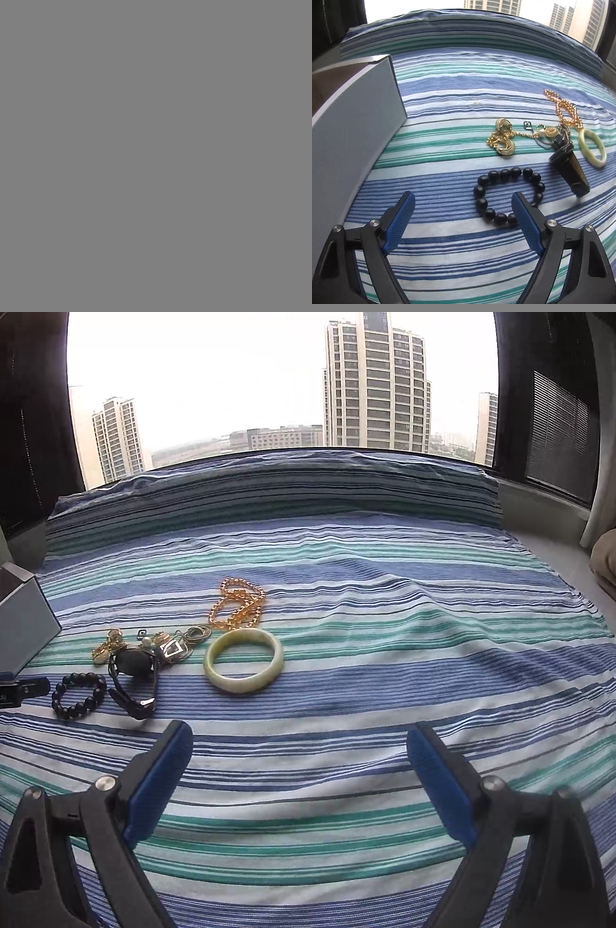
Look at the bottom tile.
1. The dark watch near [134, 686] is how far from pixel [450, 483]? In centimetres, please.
~71.4 cm
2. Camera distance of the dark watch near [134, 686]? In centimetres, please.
The camera is 25.2 cm from the dark watch near [134, 686].
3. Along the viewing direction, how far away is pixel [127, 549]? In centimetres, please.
53.3 cm or so.
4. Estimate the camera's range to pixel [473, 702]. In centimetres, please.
I'd estimate 22.7 cm.
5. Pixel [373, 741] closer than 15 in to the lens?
Yes
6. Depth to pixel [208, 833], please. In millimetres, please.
150 mm or so.
